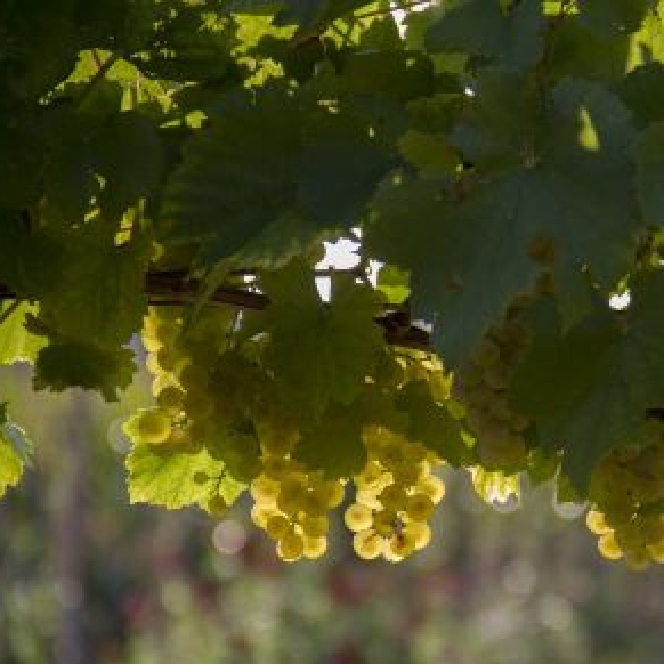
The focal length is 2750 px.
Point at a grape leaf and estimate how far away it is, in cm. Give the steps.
Location: (514, 211)
Edge pixels: (414, 300), (626, 110)
Span in pixels = sqrt((626 - 414)**2 + (300 - 110)**2) = 285 px
Physical span ~ 11.7 cm
Depth = focal length * physical span / span in pixels = 2750 * 11.7 / 285 = 112.9 cm
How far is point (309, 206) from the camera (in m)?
1.191
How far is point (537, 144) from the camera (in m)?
1.139
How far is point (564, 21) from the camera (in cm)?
121.4
